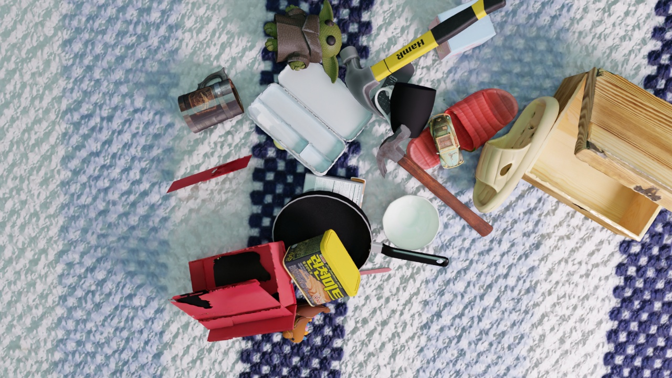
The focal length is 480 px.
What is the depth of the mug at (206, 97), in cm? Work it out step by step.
Edges: (182, 115), (236, 88)
Actual size parallel to the image plane ≈ 12.2 cm
Apparent size = √((236 − 182)² + (115 − 88)²) = 60 px
Distance from the camera = focal length × actual size / apparent size = 480 × 12.2 / 60 = 97.6 cm
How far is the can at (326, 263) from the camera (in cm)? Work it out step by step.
Edges: (304, 240), (340, 298)
Actual size parallel to the image plane ≈ 13.5 cm
Apparent size = √((340 − 304)² + (298 − 240)²) = 68 px
Distance from the camera = focal length × actual size / apparent size = 480 × 13.5 / 68 = 95.3 cm
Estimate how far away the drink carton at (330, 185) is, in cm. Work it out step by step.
Edges: (304, 181), (364, 193)
Actual size parallel to the image plane ≈ 12.7 cm
Apparent size = √((364 − 304)² + (193 − 181)²) = 61 px
Distance from the camera = focal length × actual size / apparent size = 480 × 12.7 / 61 = 99.9 cm
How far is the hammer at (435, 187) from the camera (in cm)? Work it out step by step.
Edges: (395, 131), (484, 236)
Actual size parallel to the image plane ≈ 28.5 cm
Apparent size = √((484 − 395)² + (236 − 131)²) = 138 px
Distance from the camera = focal length × actual size / apparent size = 480 × 28.5 / 138 = 99.1 cm
